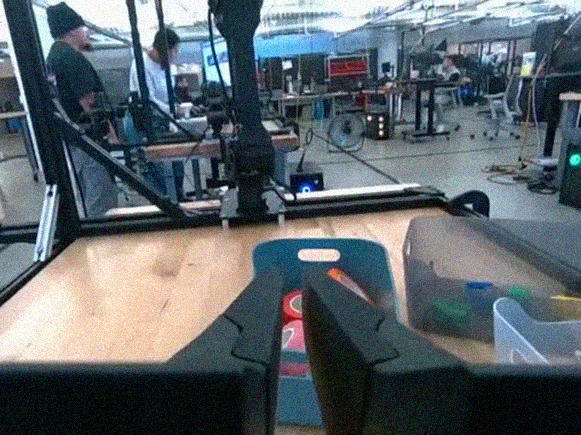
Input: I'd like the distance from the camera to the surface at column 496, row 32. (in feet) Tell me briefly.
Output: Close to 17 ft.
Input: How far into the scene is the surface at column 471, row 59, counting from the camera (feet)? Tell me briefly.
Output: Looks like 17 ft.
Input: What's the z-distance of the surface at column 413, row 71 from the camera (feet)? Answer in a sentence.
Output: Its depth is about 17 ft.
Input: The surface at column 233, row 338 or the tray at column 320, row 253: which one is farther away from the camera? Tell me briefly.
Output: Looks like the tray at column 320, row 253.
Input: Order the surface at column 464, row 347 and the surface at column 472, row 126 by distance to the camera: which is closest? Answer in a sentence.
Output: The surface at column 464, row 347 is closest.
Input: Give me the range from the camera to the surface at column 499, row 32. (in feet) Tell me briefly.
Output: Somewhere near 17 ft.
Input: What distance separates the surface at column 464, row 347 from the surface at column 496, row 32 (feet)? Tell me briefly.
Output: About 19 ft, straight-line.
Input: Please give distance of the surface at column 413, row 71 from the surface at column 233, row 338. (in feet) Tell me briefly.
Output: roughly 19 ft
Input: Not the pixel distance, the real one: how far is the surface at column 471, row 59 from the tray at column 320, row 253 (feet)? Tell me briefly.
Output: roughly 19 ft
